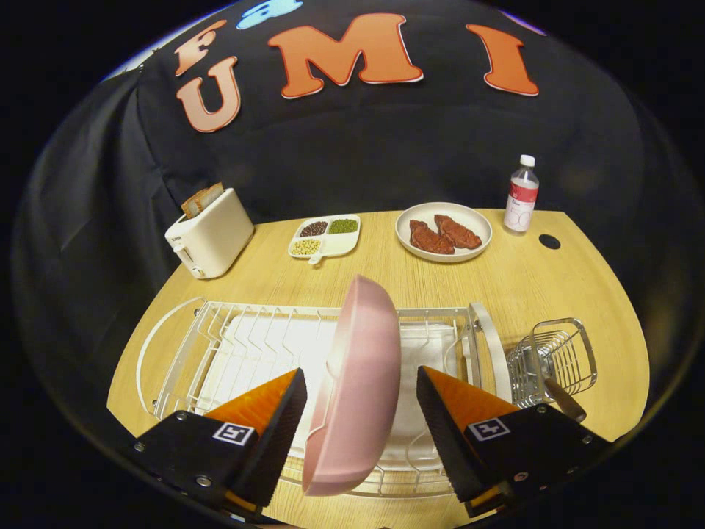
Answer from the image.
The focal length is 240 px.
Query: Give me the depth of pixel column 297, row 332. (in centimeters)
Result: 32.5 centimeters
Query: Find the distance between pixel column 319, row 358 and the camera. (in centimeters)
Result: 29.0 centimeters
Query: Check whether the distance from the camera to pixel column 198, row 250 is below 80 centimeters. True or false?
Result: true
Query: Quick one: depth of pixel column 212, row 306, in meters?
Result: 0.316 meters
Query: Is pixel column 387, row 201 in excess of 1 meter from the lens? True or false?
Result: false
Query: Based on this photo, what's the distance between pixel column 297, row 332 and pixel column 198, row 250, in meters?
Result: 0.292 meters
